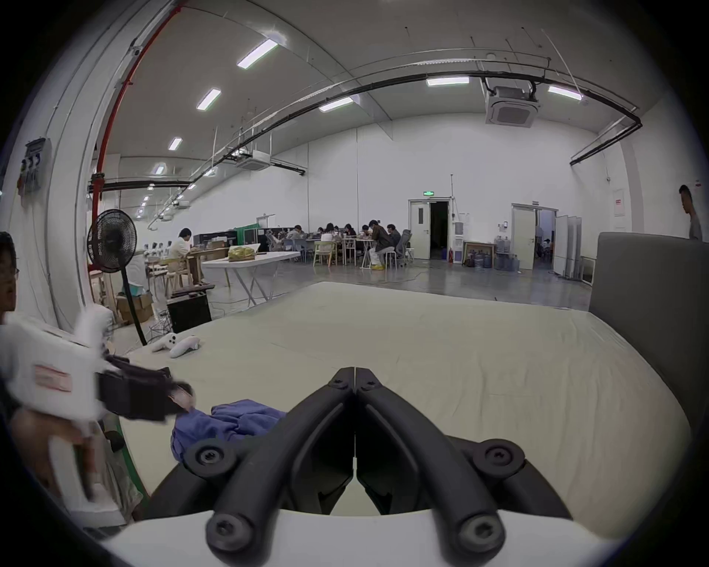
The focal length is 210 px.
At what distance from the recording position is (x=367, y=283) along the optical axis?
387.3cm

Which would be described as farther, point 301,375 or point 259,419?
point 301,375

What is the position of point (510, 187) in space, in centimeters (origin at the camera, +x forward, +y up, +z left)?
(511.4, 313.9, -506.7)

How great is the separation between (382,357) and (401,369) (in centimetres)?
8.3

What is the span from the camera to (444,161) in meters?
5.930

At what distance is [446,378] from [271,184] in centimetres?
1129.3

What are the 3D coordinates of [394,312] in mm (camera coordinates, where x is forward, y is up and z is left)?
(983, -135, -192)

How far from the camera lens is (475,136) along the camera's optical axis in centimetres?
514.7

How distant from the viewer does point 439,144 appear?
229.26 inches

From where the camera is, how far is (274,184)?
933.1 cm

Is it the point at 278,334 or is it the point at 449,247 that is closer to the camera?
the point at 278,334

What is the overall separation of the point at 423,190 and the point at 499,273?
3.707 metres

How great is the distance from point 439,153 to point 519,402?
7759 millimetres

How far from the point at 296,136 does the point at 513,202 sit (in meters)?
8.714

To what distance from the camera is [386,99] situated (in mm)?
4934

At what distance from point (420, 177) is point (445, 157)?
3.863ft

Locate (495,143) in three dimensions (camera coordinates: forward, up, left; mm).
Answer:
(4916, 4665, -4676)

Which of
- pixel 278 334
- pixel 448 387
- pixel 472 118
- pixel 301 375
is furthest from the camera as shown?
pixel 472 118

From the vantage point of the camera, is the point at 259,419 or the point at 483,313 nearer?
the point at 259,419

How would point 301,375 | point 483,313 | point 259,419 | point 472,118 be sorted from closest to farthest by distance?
point 259,419 < point 301,375 < point 483,313 < point 472,118

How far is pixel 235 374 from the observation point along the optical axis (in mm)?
501

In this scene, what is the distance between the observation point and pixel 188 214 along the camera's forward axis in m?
8.475

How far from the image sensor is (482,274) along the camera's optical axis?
4.876m
